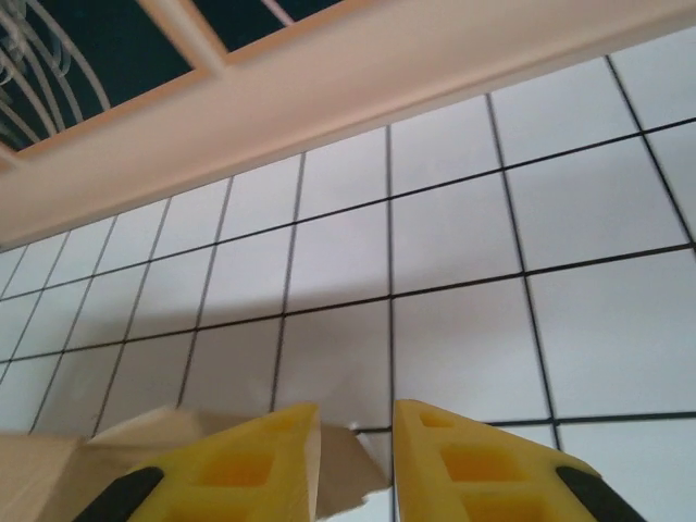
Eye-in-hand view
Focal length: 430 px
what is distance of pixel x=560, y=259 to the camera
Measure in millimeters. 295 mm
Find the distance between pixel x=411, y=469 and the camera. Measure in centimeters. 6.7 cm
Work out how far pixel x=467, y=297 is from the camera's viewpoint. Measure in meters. 0.311 m
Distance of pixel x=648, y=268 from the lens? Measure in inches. 10.6 in
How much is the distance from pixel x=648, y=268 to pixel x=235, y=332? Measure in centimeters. 32.2 cm
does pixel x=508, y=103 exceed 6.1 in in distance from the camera Yes
